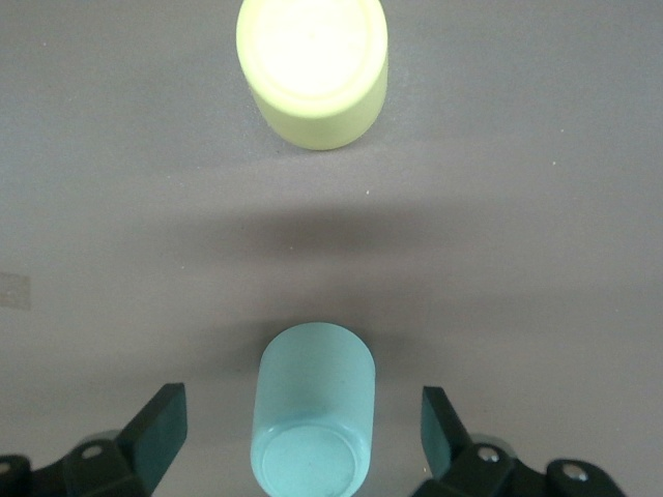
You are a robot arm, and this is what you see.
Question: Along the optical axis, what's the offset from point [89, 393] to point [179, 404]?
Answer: -12.1 cm

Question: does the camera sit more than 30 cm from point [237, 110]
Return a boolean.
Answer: false

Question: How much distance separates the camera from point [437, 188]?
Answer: 23.6 cm

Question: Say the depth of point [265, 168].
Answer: 23.5 cm

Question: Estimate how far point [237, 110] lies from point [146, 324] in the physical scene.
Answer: 14.6 cm

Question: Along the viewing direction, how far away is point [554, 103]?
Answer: 22.6 cm

